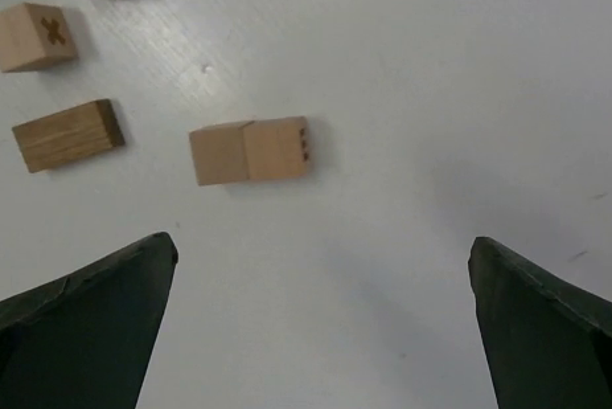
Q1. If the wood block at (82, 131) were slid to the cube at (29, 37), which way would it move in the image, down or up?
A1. up

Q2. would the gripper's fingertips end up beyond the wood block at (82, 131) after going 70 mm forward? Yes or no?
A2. No

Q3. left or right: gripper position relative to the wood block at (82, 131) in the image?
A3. right

